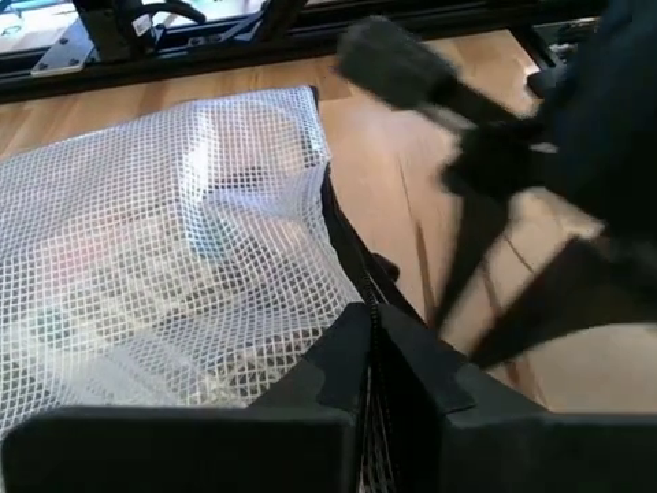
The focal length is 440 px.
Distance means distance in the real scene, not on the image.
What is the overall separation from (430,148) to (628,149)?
0.226m

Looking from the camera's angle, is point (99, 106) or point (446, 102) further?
point (99, 106)

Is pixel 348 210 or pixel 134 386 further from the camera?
pixel 348 210

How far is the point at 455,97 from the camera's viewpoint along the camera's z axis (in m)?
0.148

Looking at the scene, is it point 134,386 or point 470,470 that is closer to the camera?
point 470,470

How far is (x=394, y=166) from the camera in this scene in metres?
0.298

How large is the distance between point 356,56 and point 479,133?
4.7 cm

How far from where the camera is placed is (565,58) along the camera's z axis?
0.384 meters

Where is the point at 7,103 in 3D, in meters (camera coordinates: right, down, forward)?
(-0.311, -0.139, 0.427)

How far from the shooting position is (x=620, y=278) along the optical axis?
0.419 ft

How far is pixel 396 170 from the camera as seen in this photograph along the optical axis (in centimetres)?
29.6

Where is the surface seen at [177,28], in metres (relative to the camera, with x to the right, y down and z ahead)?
(-0.148, -0.214, 0.433)

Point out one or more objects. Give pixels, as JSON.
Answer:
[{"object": "white mesh pouch", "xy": [122, 275]}]

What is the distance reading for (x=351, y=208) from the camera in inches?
10.94

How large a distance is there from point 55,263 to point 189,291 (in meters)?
0.071

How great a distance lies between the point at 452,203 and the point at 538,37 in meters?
0.231

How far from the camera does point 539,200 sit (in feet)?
0.849

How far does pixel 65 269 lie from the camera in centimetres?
21.2
